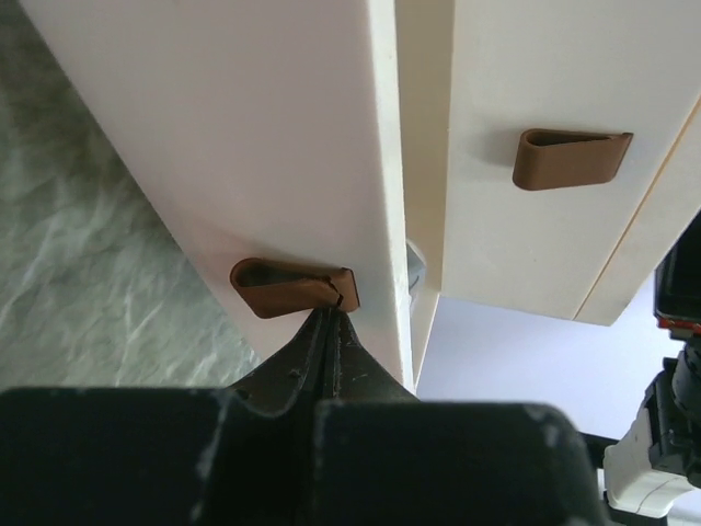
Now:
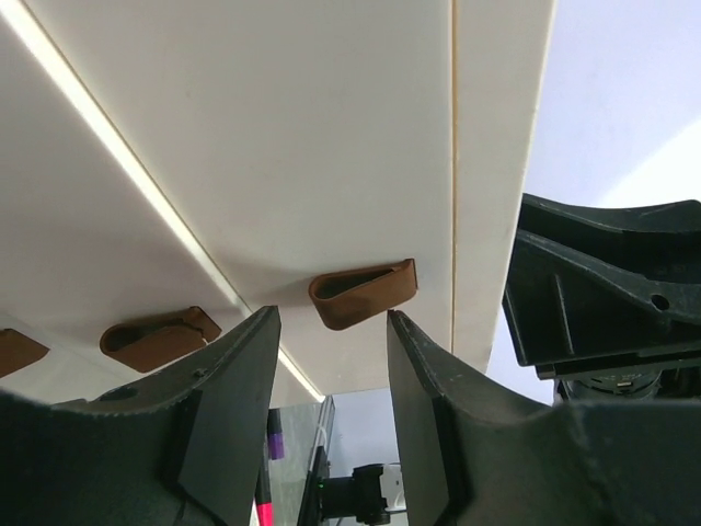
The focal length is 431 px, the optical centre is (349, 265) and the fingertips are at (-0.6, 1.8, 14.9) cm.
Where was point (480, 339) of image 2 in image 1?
[634, 273]
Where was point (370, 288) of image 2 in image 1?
[581, 150]
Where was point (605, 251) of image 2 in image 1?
out of view
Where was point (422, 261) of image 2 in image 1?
[639, 140]
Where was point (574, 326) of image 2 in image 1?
out of view
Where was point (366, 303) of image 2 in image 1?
[567, 167]
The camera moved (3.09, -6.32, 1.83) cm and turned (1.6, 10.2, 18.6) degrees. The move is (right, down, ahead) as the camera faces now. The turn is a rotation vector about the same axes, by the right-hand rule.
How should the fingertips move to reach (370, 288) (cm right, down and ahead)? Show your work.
In image 1: (581, 150)
Lens distortion: small
Without the rotation = (581, 150) rotated by (-1.6, -10.2, -18.6) degrees = (448, 119)
Parallax in y = 119 - 288 = -169 px
Pixels from centre = 119 - 265 = -146 px
Depth = (focal length * move down - pixels from centre * move ahead) / parallax = (431 * (-6.32) - (-146) * 1.83) / (-169) = (-2723.92 - (-267.18)) / (-169) = -2456.74 / (-169) = 14.5 cm
Right of the camera = (x - centre x) * depth / focal length = (370 - 349) * 14.5 / 431 = 0.7 cm
Down from the camera = (y - centre y) * depth / focal length = (288 - 265) * 14.5 / 431 = 0.8 cm
Offset = (right, down, depth) - fingertips = (0.7, 0.8, 14.5) - (-0.6, 1.8, 14.9) = (1.3, -1.0, -0.4) cm
Between the fingers? maybe
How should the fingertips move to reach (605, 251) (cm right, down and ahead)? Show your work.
In image 1: out of view, so can't triangulate
Estimated depth ≈ 20.9 cm
Right of the camera ≈ 12.6 cm
Down from the camera ≈ -0.7 cm
Offset = (right, down, depth) - fingertips = (12.6, -0.7, 20.9) - (-0.6, 1.8, 14.9) = (13.2, -2.5, 6.0) cm
Between the fingers? no
